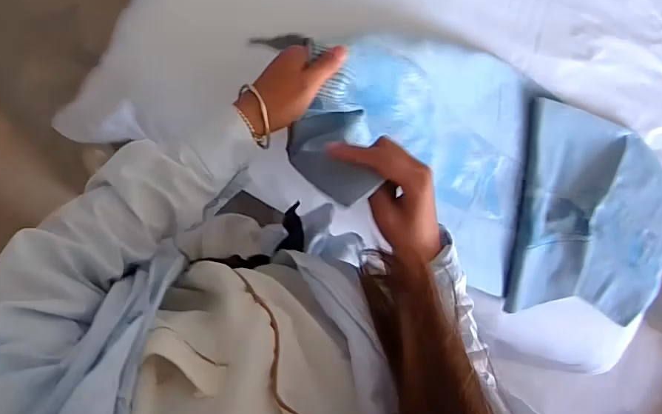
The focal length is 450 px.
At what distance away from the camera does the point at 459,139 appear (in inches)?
29.48

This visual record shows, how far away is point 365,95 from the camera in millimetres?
459

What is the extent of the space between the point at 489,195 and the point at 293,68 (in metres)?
0.635

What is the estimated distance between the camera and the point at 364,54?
1.455ft

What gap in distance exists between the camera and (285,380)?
0.263 metres

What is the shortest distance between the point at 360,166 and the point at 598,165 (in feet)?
3.005

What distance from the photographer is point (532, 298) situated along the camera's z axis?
1022mm

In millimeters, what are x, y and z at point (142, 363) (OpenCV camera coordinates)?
(-101, 93, 233)

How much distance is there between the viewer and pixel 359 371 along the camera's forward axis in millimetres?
263

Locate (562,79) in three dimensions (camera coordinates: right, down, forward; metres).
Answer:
(0.579, -0.266, 0.964)

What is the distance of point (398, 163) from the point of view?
1.275ft

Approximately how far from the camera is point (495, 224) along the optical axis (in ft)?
3.015

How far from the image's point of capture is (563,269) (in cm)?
104.2

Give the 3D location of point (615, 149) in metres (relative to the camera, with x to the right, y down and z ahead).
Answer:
(0.784, -0.108, 1.038)

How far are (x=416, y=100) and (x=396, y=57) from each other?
85mm

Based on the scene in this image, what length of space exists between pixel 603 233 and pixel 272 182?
892 mm
